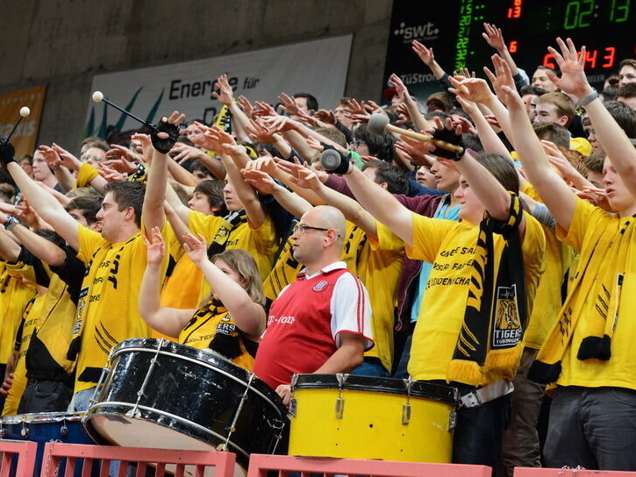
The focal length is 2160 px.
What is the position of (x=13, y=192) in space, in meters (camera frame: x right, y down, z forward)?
(-2.56, -0.39, 18.21)

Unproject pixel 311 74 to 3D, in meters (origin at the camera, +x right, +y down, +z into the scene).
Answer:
(-0.07, -1.85, 24.44)

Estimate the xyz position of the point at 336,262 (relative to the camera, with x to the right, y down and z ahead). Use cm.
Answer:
(8, 11, 950)

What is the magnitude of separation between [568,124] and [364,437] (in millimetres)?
6679

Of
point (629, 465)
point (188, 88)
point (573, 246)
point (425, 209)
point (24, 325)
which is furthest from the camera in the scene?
point (188, 88)

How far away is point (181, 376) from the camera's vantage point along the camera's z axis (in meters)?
8.03

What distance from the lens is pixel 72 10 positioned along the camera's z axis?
31.1 meters

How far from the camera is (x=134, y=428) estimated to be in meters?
8.15

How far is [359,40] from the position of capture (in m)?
24.4

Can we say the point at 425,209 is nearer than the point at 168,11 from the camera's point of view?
Yes

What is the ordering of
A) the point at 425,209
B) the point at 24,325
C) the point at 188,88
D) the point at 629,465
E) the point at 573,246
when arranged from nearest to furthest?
the point at 629,465, the point at 573,246, the point at 425,209, the point at 24,325, the point at 188,88

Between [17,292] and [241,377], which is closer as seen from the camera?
[241,377]

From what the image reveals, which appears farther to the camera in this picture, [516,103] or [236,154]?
[236,154]

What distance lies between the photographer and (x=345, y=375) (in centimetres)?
740

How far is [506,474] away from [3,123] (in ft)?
74.1

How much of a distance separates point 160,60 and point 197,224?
16.7 metres

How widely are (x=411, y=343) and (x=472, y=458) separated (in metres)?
1.14

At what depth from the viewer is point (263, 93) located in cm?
2514

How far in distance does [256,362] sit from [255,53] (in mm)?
16895

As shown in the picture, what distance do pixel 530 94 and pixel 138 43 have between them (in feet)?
47.9

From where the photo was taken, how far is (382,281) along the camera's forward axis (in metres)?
10.4

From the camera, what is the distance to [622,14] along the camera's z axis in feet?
61.0

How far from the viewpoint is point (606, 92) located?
52.6 ft
